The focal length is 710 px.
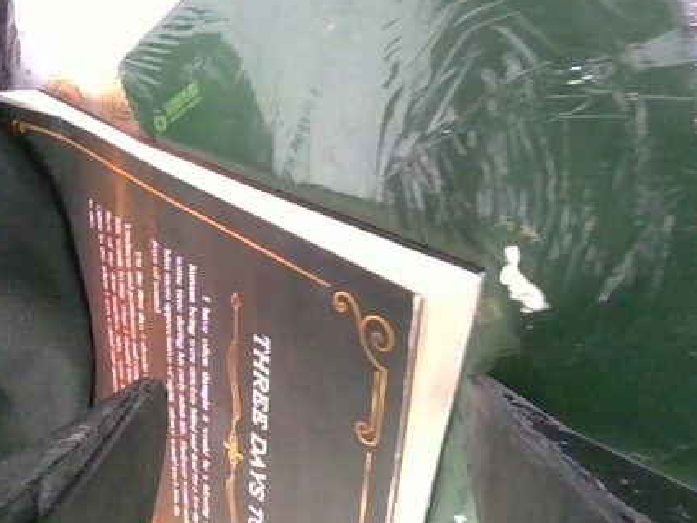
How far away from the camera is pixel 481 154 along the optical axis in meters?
0.144

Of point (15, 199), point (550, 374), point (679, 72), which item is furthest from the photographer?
point (15, 199)

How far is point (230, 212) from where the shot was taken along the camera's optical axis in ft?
0.567

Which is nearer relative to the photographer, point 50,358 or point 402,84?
point 402,84

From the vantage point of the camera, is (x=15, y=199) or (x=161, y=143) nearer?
(x=161, y=143)

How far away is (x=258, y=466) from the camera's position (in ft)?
0.627

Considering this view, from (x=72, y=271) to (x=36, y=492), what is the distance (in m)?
0.188

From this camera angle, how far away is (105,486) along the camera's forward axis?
0.337 ft

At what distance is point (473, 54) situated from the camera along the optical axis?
0.143 metres

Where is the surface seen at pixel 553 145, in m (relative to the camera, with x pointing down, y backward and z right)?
(-0.021, -0.135, 0.038)

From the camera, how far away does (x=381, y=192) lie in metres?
0.163

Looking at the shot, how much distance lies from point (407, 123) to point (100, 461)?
3.70 inches

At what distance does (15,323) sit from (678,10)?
227 mm

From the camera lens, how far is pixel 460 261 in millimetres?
151

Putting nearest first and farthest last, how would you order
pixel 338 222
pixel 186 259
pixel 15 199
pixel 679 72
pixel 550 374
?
pixel 679 72 → pixel 550 374 → pixel 338 222 → pixel 186 259 → pixel 15 199

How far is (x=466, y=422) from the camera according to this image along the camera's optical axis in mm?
141

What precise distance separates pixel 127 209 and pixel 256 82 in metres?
0.059

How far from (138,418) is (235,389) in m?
0.069

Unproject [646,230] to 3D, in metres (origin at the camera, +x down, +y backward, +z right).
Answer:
(-0.005, -0.126, 0.052)

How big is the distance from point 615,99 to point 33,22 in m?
0.232

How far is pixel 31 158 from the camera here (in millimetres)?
258

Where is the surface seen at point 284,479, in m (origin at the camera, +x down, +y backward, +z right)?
(0.057, -0.183, -0.017)

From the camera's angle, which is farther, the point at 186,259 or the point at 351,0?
the point at 186,259
